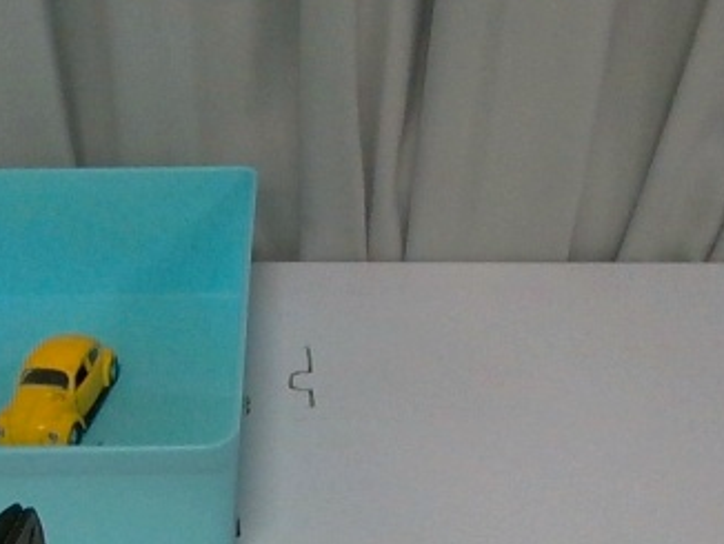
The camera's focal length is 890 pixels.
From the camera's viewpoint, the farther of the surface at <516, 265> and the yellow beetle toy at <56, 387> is the surface at <516, 265>.
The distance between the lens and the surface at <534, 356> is 616mm.
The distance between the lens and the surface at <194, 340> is 582mm.
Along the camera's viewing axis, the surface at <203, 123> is 611mm out.
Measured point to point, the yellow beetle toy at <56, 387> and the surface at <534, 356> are 320mm apart.
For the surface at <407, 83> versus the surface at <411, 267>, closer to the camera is the surface at <407, 83>.
